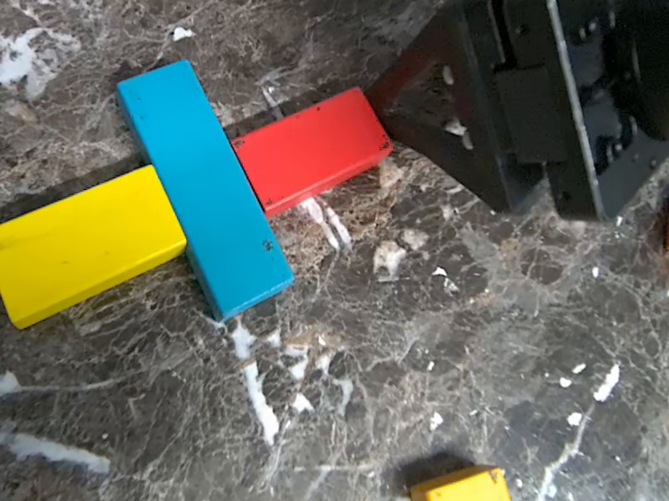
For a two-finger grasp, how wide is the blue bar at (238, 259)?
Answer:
0.028 metres.
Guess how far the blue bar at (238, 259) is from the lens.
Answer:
0.201 metres.
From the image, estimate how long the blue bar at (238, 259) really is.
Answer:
0.090 metres.
